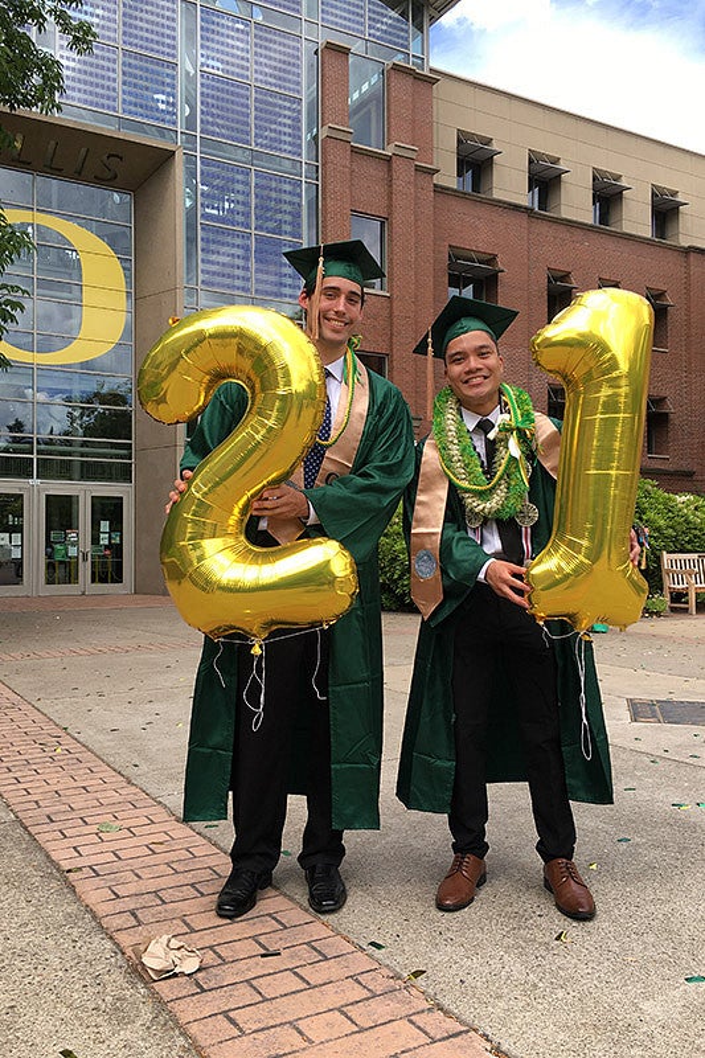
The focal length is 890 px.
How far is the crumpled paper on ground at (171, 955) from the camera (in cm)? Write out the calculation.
Opposite edges: (140, 958), (202, 958)
True size ≈ 18.0 cm
Apparent size = 202 - 140 = 62 px
Distance = focal length * true size / apparent size = 890 * 18.0 / 62 = 258.4 cm
